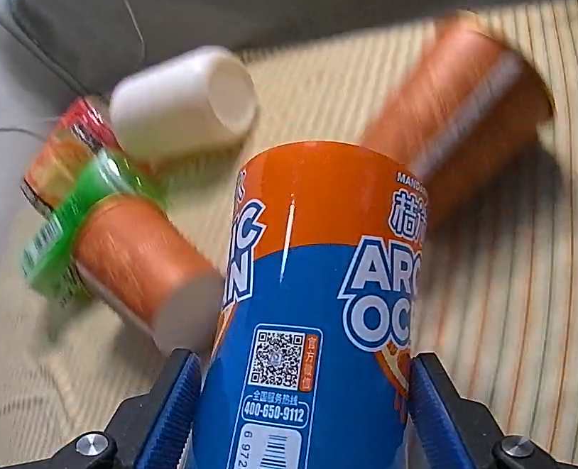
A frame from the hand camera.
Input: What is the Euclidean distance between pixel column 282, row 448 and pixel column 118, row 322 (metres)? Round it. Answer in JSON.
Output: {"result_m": 0.23}
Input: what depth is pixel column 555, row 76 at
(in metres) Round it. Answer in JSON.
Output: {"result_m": 0.20}
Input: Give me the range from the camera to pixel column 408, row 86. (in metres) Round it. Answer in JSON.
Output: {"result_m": 0.18}
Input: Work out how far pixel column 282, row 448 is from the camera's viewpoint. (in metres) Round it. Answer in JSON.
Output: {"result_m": 0.08}
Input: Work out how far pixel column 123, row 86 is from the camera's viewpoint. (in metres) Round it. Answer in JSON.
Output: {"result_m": 0.31}
